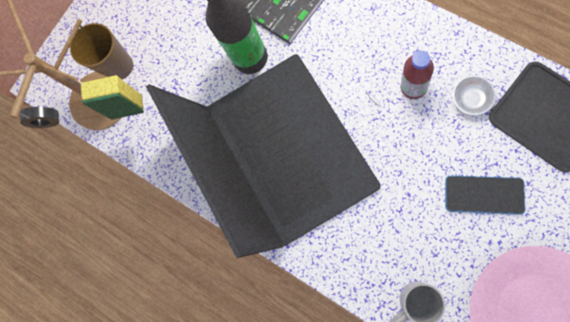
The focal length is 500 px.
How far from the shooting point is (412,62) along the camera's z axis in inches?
34.02

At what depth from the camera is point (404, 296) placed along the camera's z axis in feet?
2.68

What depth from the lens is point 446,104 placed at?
972 millimetres

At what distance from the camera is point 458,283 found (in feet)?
2.97

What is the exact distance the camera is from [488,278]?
0.88 metres

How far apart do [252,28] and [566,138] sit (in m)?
0.62

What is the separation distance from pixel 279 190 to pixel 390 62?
1.123 feet

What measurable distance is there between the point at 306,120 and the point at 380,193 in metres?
0.20

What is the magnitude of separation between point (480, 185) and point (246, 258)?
3.358 ft

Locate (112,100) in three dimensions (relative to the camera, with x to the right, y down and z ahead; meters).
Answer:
(-0.286, -0.100, 0.845)

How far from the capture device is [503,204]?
910 millimetres

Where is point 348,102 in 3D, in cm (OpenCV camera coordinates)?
(12.9, -11.7, 100.4)

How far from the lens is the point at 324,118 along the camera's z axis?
994 mm

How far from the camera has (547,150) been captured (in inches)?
36.27

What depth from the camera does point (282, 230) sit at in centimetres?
96.3

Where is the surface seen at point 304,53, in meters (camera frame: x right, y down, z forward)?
(0.040, -0.223, 1.041)
